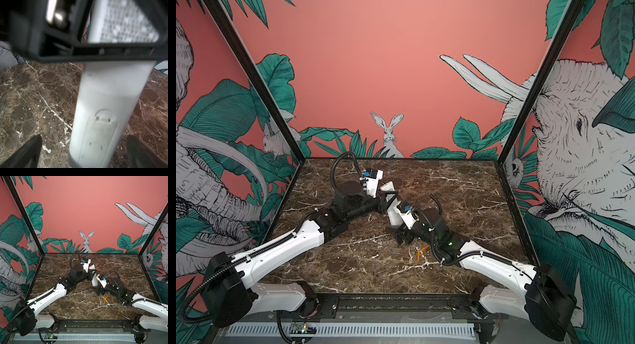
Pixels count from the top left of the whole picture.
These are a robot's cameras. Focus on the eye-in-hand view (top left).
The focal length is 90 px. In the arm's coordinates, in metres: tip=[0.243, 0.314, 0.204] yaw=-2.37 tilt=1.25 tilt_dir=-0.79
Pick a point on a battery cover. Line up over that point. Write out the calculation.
Battery cover: at (96, 138)
Where the gripper would land: (82, 140)
Offset right in the picture ≈ 0.013 m
Offset up in the picture ≈ -0.001 m
Picture right, in the arm's axes = (cos(yaw), sin(yaw)) = (cos(-2.37), sin(-2.37)) = (-0.717, -0.697)
Picture up, in the arm's axes = (-sin(yaw), cos(yaw)) = (0.697, -0.717)
Move = offset right * picture right + offset up * picture up = 0.013 * (-0.717, -0.697) + (-0.001) * (0.697, -0.717) = (-0.010, -0.008) m
Target = tip + move = (0.243, 0.314) + (-0.010, -0.008) = (0.233, 0.306) m
Length of the move = sqrt((-0.010)^2 + (-0.008)^2) = 0.013 m
Lined up before moving (within 0.02 m)? 0.013 < 0.02, so yes
